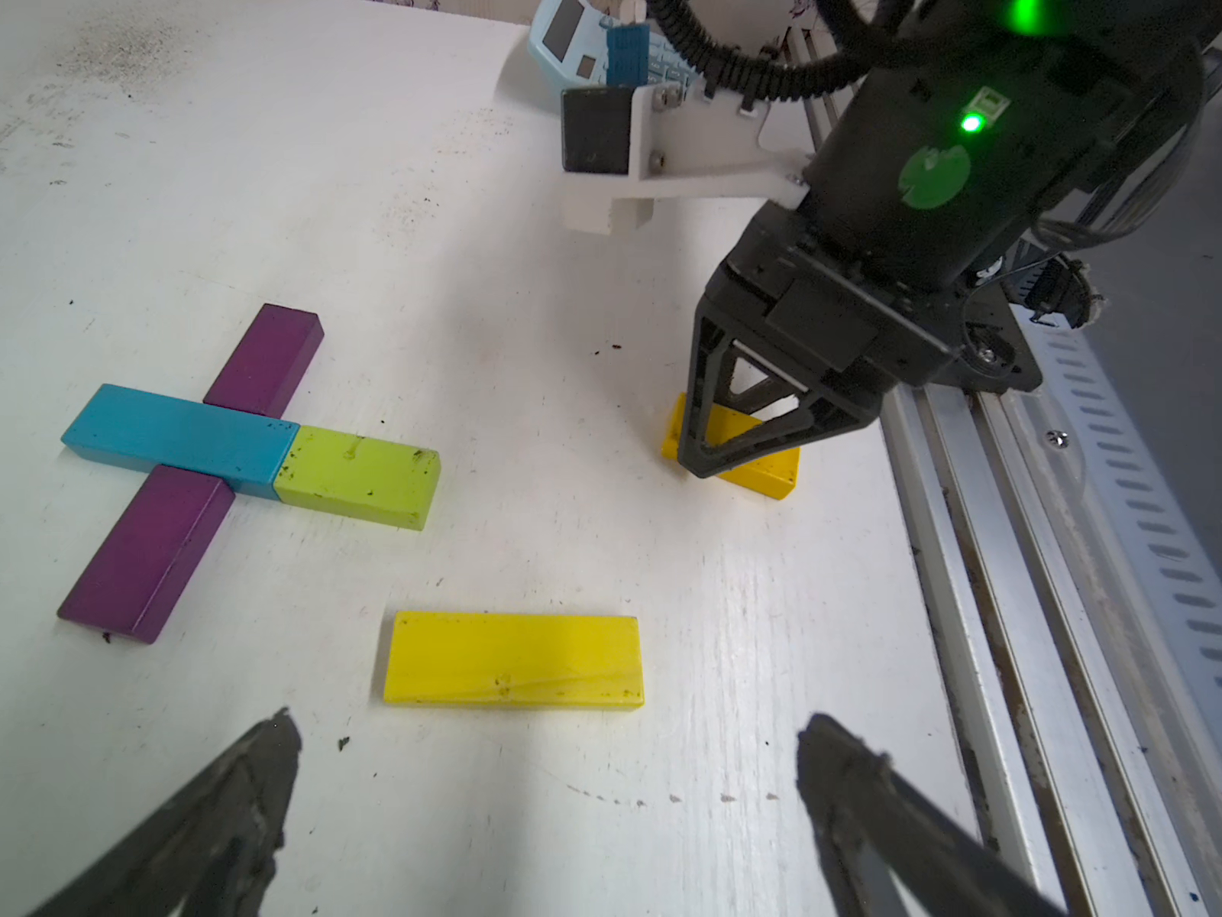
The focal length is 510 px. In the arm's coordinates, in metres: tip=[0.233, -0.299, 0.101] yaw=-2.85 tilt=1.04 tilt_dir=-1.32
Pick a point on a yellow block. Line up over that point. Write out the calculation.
Yellow block: pixel (465, 660)
Going straight down, the gripper lands at: (529, 770)
Gap right in the image ≈ -0.023 m
Gap up in the image ≈ 0.031 m
Image right, in the arm's axes = (cos(yaw), sin(yaw)) = (cos(-2.85), sin(-2.85)) = (-0.958, -0.287)
Image up, in the arm's axes = (-sin(yaw), cos(yaw)) = (0.287, -0.958)
Move = gap right × image right + gap up × image up = -0.023 × (-0.958, -0.287) + 0.031 × (0.287, -0.958) = (0.031, -0.023) m
Goal = tip + move = (0.233, -0.299) + (0.031, -0.023) = (0.264, -0.322) m
Length of the move = √(0.031² + (-0.023)²) = 0.039 m
Lined up before moving (within 0.02 m)? 0.039 ≥ 0.02, so no
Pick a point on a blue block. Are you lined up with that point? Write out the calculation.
Blue block: pixel (134, 428)
Going straight down, the gripper lands at: (529, 770)
Gap right in the image ≈ -0.167 m
Gap up in the image ≈ 0.116 m
Image right, in the arm's axes = (cos(yaw), sin(yaw)) = (cos(-2.85), sin(-2.85)) = (-0.958, -0.287)
Image up, in the arm's axes = (-sin(yaw), cos(yaw)) = (0.287, -0.958)
Move = gap right × image right + gap up × image up = -0.167 × (-0.958, -0.287) + 0.116 × (0.287, -0.958) = (0.193, -0.063) m
Goal = tip + move = (0.233, -0.299) + (0.193, -0.063) = (0.426, -0.362) m
Length of the move = √(0.193² + (-0.063)²) = 0.203 m
Lined up (within 0.02 m)? 0.203 ≥ 0.02, so no
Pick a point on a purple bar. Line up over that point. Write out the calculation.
Purple bar: pixel (261, 374)
Going straight down, the gripper lands at: (529, 770)
Gap right in the image ≈ -0.125 m
Gap up in the image ≈ 0.147 m
Image right, in the arm's axes = (cos(yaw), sin(yaw)) = (cos(-2.85), sin(-2.85)) = (-0.958, -0.287)
Image up, in the arm's axes = (-sin(yaw), cos(yaw)) = (0.287, -0.958)
Move = gap right × image right + gap up × image up = -0.125 × (-0.958, -0.287) + 0.147 × (0.287, -0.958) = (0.162, -0.105) m
Goal = tip + move = (0.233, -0.299) + (0.162, -0.105) = (0.395, -0.404) m
Length of the move = √(0.162² + (-0.105)²) = 0.193 m
Lined up before moving (within 0.02 m)? 0.193 ≥ 0.02, so no
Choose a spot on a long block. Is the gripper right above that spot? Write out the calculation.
Long block: pixel (368, 479)
Going straight down, the gripper lands at: (529, 770)
Gap right in the image ≈ -0.067 m
Gap up in the image ≈ 0.096 m
Image right, in the arm's axes = (cos(yaw), sin(yaw)) = (cos(-2.85), sin(-2.85)) = (-0.958, -0.287)
Image up, in the arm's axes = (-sin(yaw), cos(yaw)) = (0.287, -0.958)
Move = gap right × image right + gap up × image up = -0.067 × (-0.958, -0.287) + 0.096 × (0.287, -0.958) = (0.092, -0.073) m
Goal = tip + move = (0.233, -0.299) + (0.092, -0.073) = (0.325, -0.372) m
Length of the move = √(0.092² + (-0.073)²) = 0.117 m
Lined up (within 0.02 m)? 0.117 ≥ 0.02, so no
